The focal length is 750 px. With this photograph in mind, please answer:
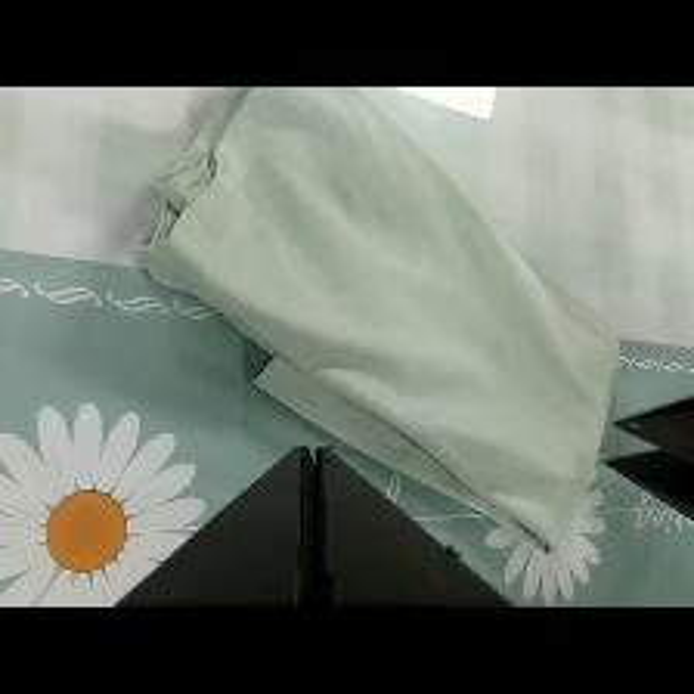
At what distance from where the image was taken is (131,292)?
373 millimetres

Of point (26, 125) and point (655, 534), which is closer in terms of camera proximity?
point (26, 125)

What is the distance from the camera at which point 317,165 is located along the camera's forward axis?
17.60 inches

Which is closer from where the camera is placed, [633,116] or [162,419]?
[162,419]

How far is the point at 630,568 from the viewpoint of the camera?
54.7 centimetres

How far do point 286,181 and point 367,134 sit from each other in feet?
0.24

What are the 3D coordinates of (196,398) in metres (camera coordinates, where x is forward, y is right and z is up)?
(0.382, -0.065, -0.020)

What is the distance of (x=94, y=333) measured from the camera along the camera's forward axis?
36.0 centimetres

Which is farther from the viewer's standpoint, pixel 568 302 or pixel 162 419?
pixel 568 302

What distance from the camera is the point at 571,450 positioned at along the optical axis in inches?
20.77

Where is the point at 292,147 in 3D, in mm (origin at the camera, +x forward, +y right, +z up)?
(439, -18, 125)

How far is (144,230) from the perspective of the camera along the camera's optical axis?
1.252 ft

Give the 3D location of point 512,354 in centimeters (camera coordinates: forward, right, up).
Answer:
(51.0, 13.0, 0.3)

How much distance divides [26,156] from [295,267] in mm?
152

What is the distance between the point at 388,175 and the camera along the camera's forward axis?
47.5cm

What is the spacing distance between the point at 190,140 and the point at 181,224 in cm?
4.9

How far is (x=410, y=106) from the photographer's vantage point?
497 mm

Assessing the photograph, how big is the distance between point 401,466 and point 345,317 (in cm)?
9.5

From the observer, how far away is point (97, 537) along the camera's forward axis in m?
0.35

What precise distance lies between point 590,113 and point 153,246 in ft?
1.31

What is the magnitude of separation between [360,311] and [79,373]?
6.73 inches
